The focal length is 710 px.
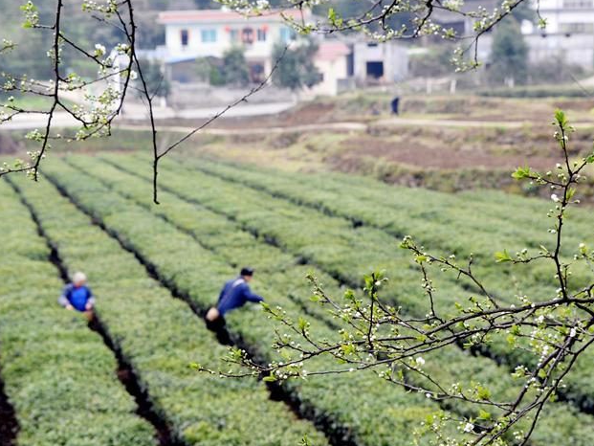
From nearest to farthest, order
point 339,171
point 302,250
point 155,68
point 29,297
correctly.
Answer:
point 29,297 < point 302,250 < point 339,171 < point 155,68

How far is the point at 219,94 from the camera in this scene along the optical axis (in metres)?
61.8

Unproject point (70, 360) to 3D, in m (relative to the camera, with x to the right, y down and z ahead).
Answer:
(-3.79, 2.30, 11.80)

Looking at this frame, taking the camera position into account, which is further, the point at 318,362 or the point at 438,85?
the point at 438,85

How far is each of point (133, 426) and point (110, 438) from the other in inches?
14.6

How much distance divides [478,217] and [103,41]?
162ft

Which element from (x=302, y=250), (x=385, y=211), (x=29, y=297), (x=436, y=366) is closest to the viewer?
(x=436, y=366)

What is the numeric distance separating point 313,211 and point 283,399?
13.8 meters

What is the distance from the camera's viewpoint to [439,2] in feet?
16.8

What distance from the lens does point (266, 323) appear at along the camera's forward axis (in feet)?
42.3

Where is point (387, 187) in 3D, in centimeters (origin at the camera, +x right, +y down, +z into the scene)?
(392, -154, 3070)

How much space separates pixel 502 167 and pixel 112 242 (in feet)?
55.6

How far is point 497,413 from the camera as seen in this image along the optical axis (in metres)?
9.43

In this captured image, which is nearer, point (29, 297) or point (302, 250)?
point (29, 297)

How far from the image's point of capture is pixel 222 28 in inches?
2492

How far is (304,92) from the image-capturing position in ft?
202

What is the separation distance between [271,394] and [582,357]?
5.03 meters

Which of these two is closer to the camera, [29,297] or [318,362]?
[318,362]

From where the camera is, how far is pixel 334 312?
12.6 ft

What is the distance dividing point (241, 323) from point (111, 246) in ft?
28.9

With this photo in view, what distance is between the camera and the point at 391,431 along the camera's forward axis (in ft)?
29.7

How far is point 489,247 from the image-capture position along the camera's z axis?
1777 cm

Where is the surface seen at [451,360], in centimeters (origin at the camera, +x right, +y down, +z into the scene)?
(254, 225, 1166)
